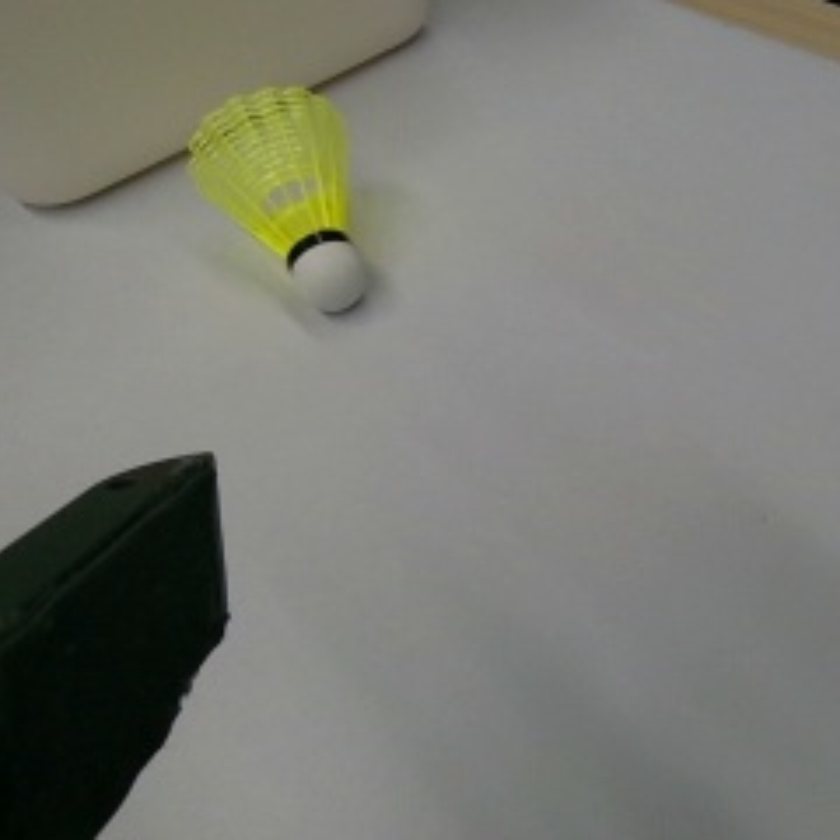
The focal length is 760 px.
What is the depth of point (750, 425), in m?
0.241
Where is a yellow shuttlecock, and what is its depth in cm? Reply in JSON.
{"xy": [267, 145], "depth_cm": 28.3}
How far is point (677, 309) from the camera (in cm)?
27.8
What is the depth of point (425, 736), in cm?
19.2
